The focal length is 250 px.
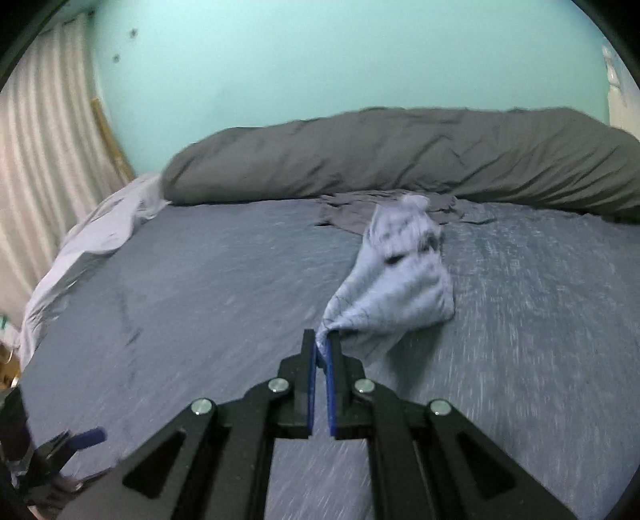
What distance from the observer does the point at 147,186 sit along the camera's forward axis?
3.041 feet

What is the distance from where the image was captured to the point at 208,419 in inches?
2.38

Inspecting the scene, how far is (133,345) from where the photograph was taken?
1.128 ft

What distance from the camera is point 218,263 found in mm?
471

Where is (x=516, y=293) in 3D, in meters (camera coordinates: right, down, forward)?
(0.271, 0.026, 0.257)

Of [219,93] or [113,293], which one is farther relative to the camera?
[219,93]

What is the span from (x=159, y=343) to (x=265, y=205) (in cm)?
42.2

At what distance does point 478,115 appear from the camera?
424 mm

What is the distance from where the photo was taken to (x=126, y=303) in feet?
1.484

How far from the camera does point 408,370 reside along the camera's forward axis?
23.3 centimetres

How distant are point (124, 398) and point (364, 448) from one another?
0.357 metres

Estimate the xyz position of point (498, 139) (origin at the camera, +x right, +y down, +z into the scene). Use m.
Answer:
(0.389, -0.291, 0.367)

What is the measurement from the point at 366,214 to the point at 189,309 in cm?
37.4

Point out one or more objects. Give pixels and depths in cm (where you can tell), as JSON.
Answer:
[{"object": "bunched light lavender sheet", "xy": [99, 223]}, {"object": "long rolled charcoal duvet", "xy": [400, 160], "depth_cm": 47.4}, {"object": "white pleated curtain", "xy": [44, 160]}, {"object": "turquoise wall", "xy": [320, 59]}, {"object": "flat rumpled dark grey garment", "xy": [360, 212], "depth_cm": 47.9}]

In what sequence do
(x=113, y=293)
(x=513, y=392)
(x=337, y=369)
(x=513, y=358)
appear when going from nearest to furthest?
(x=337, y=369), (x=513, y=392), (x=513, y=358), (x=113, y=293)

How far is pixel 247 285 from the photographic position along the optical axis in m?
0.399

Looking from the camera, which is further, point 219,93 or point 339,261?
point 219,93

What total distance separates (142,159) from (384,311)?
5.822ft
